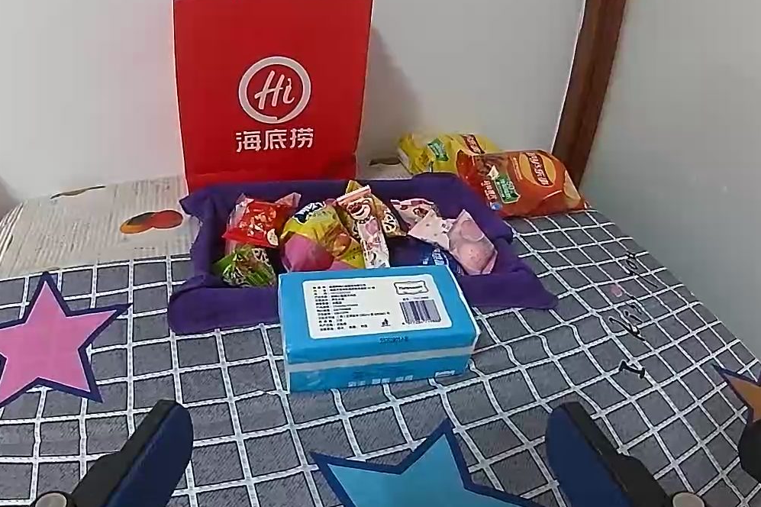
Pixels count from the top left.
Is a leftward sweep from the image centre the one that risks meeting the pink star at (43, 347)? yes
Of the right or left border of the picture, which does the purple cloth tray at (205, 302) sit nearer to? left
